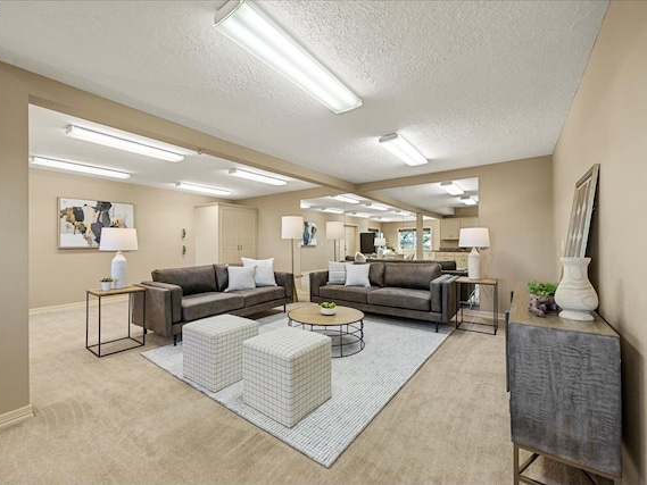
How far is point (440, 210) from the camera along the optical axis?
9428mm

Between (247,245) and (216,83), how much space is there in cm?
544

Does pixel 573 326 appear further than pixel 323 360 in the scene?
No

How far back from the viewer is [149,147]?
3.63 meters

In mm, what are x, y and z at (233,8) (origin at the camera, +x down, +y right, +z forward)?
(-1202, -466, 1493)

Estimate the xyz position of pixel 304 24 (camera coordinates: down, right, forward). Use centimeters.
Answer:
(-125, -12, 168)

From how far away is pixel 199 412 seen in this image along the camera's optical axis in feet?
6.72

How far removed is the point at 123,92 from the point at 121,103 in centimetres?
24

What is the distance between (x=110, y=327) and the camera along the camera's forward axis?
4.02 m

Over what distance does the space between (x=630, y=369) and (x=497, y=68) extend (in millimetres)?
2001

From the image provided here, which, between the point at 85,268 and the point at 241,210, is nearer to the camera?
the point at 85,268

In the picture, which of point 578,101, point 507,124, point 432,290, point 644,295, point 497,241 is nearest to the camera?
point 644,295

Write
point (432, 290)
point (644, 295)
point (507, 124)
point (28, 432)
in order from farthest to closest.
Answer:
point (432, 290)
point (507, 124)
point (28, 432)
point (644, 295)

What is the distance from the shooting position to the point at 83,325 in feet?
13.5

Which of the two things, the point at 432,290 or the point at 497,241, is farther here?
the point at 497,241

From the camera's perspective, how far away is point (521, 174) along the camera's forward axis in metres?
4.49

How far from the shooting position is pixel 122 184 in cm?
582

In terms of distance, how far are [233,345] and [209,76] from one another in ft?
7.05

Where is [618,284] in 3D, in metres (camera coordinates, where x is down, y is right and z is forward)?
(0.21, 1.43, 1.51)

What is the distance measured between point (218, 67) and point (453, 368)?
3.24 meters

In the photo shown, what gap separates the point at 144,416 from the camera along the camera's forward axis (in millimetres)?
1987

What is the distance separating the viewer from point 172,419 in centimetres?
196

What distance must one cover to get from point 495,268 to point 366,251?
488 centimetres
